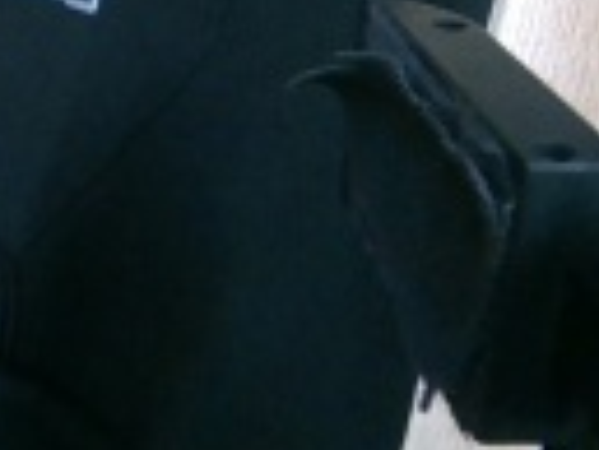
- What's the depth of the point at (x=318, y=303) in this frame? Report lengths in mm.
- Around 144 millimetres.
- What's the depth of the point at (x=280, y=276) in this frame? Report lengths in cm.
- Around 14.3 centimetres.
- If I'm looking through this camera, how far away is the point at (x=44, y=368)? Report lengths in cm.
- Around 12.9 centimetres.
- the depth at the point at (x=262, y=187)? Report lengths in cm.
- Around 14.6 centimetres.
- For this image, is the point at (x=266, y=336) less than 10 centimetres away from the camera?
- No.
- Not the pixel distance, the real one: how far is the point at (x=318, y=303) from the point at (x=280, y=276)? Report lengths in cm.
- Around 0.6 centimetres.
